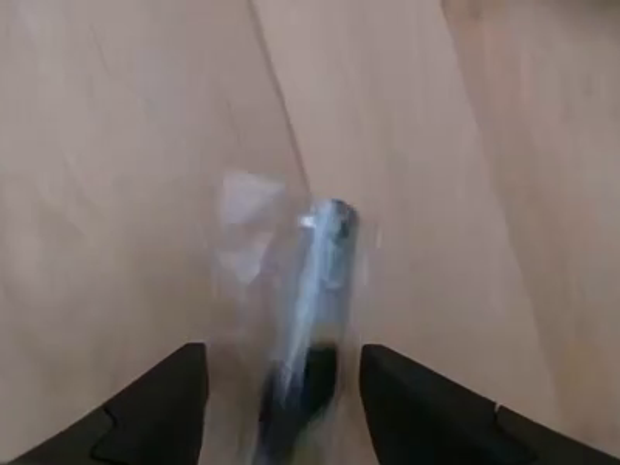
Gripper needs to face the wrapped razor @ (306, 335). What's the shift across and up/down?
0.4 cm right and 0.8 cm up.
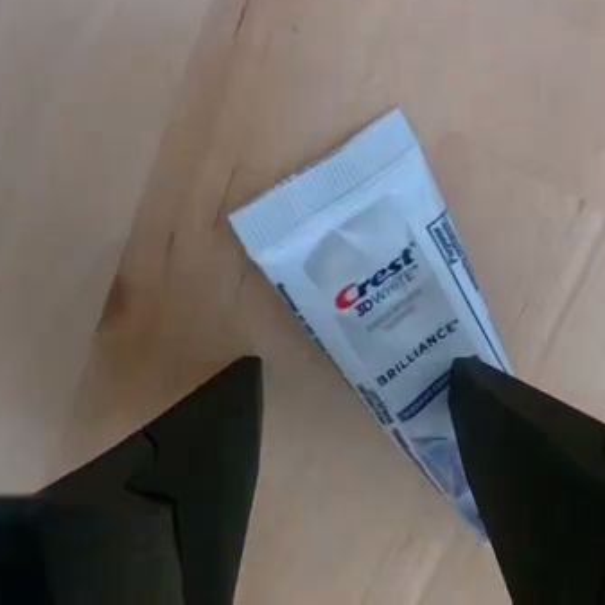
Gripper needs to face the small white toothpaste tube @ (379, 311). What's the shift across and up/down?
0.3 cm right and 1.6 cm up.
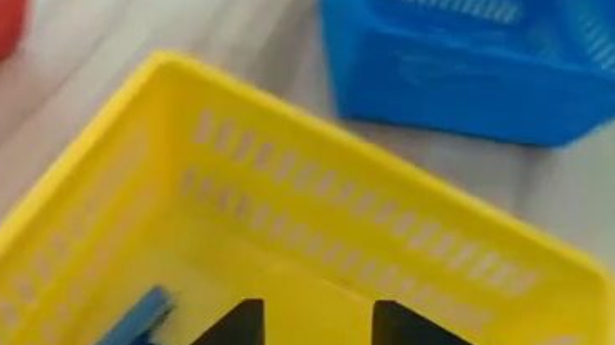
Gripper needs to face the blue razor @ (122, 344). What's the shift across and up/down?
5.3 cm left and 2.6 cm down.
